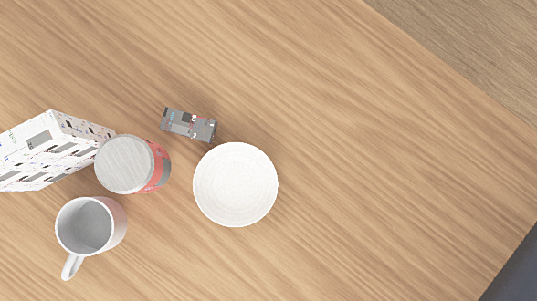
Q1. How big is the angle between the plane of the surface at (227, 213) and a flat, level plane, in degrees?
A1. 38

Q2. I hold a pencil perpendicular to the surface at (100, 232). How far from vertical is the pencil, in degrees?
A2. 0

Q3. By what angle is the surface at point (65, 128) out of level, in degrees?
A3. 89

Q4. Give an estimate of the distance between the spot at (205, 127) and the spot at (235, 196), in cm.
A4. 10.6

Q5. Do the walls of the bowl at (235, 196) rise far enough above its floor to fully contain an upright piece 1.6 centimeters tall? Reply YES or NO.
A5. YES

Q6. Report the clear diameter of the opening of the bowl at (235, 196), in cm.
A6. 11.3

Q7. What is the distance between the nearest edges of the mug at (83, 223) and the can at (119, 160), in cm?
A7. 2.6

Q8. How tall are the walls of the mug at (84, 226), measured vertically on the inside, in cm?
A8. 6.0

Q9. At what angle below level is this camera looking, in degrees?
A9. 86

